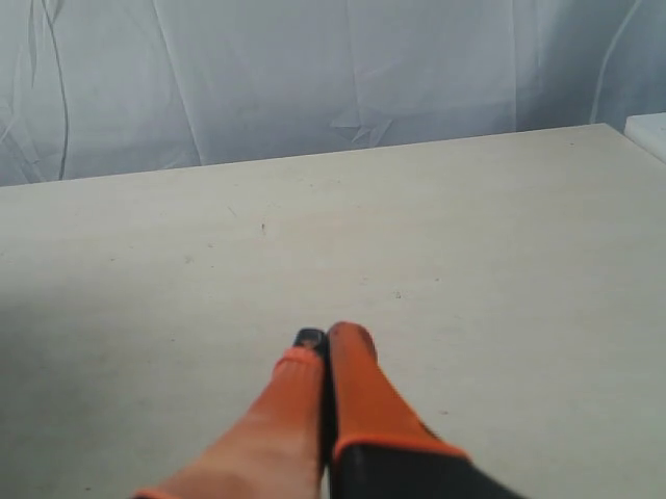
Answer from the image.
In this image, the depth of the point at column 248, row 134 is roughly 74.4 centimetres.
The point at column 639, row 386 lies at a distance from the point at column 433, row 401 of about 12.8 centimetres.
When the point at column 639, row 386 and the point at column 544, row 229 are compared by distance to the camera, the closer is the point at column 639, row 386.
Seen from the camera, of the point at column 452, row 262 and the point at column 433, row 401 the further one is the point at column 452, row 262.
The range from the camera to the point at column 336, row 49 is 68.7 centimetres.
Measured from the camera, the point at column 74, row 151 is 75.4 centimetres away.
